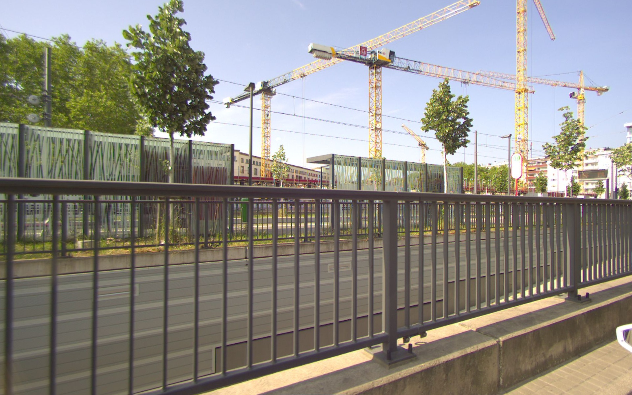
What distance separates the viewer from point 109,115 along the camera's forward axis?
30861mm

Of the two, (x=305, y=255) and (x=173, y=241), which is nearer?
(x=173, y=241)

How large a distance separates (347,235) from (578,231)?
23.3 feet

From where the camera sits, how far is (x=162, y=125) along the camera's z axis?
7668 millimetres

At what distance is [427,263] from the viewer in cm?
1024

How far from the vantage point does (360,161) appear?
12.3m

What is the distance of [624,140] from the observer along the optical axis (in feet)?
75.9

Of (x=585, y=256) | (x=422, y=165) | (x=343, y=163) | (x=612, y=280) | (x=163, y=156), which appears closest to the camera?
(x=585, y=256)

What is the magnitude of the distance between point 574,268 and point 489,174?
43.9 metres

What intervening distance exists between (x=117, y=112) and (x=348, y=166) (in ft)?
97.2

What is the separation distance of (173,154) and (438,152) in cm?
967

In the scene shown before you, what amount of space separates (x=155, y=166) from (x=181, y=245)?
306 centimetres

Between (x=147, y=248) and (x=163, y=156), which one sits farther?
(x=163, y=156)

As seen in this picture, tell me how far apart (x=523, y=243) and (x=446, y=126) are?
10.1 meters

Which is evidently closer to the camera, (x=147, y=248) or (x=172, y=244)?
(x=147, y=248)

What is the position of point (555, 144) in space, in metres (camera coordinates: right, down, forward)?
(13.20, -2.96, 18.05)

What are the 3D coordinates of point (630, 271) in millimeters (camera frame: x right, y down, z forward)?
(4325, 949, 4487)

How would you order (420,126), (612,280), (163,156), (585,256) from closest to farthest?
1. (585,256)
2. (612,280)
3. (163,156)
4. (420,126)

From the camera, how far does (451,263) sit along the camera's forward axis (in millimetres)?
10957

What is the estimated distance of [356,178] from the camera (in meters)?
12.2

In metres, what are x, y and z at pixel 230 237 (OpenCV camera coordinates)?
(-1.99, 0.83, 7.36)

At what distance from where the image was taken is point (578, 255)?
344cm

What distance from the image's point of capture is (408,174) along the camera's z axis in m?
13.5
